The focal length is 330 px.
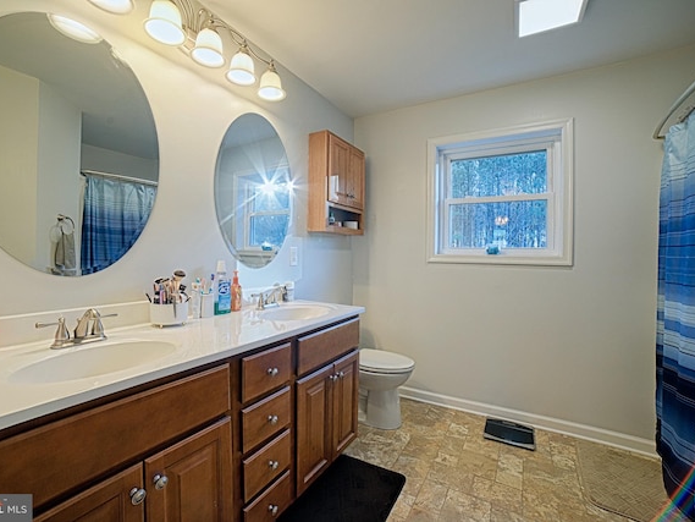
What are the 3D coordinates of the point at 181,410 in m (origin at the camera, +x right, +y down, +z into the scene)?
(-0.47, 0.42, 0.91)

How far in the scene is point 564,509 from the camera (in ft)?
5.06

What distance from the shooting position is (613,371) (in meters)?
2.09

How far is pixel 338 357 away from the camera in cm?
169

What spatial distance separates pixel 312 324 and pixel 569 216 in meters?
1.83

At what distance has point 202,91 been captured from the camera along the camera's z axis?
1.56m

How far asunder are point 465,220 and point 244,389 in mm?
2105

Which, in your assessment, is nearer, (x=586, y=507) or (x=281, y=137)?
(x=586, y=507)

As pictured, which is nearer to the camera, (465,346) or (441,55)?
(441,55)

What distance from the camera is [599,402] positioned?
6.96ft

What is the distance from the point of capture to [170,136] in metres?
1.43

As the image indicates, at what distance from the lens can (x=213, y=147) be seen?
5.33ft

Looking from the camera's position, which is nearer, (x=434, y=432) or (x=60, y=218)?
(x=60, y=218)

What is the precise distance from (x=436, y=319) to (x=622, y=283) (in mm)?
1159

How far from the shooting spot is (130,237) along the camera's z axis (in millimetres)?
1292

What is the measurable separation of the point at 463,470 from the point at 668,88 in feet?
8.00

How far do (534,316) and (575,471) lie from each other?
2.94 ft

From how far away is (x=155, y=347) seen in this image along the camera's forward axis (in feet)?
3.73

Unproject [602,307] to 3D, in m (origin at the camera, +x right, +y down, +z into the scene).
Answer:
(1.59, 0.29, 2.11)

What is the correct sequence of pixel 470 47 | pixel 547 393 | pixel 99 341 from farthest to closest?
pixel 547 393 > pixel 470 47 > pixel 99 341

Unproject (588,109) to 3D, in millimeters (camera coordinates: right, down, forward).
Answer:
(1513, -955, 2127)

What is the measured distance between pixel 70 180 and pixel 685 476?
2742 millimetres

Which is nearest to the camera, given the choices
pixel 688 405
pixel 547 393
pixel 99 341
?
pixel 99 341
